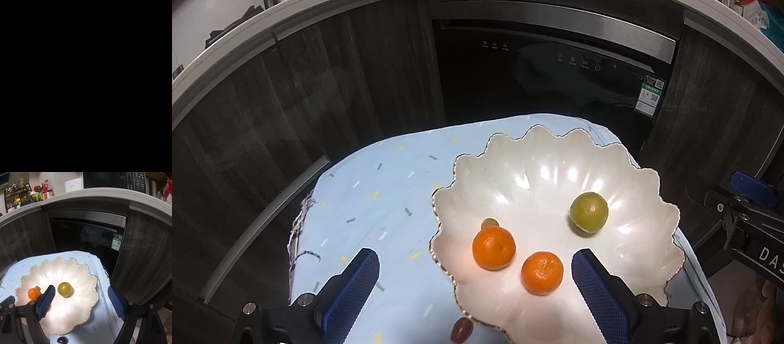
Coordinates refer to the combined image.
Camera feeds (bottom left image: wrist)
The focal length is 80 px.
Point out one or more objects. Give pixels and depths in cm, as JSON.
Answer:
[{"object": "small fruit", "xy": [38, 288], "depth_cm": 25.0}, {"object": "green fruit", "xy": [64, 289], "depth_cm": 22.6}]

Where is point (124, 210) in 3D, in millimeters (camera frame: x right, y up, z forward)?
(153, 190, 252)

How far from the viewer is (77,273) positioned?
286 mm

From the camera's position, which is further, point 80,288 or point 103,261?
point 103,261

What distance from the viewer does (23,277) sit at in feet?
0.77

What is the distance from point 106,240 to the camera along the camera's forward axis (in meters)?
0.39

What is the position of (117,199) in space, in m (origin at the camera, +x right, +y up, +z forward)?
(0.127, 0.233, 0.242)

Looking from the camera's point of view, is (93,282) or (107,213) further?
(107,213)

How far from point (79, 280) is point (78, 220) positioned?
0.33 meters

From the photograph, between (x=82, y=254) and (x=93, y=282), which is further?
(x=82, y=254)

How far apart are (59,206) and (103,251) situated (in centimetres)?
41.6

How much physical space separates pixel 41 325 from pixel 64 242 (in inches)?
23.10

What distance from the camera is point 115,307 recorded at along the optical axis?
0.260 ft

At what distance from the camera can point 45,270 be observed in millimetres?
302

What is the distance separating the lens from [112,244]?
1.238 feet

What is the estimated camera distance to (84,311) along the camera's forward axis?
18.9 centimetres

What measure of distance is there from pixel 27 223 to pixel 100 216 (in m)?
0.55

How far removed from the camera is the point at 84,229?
43.6 cm
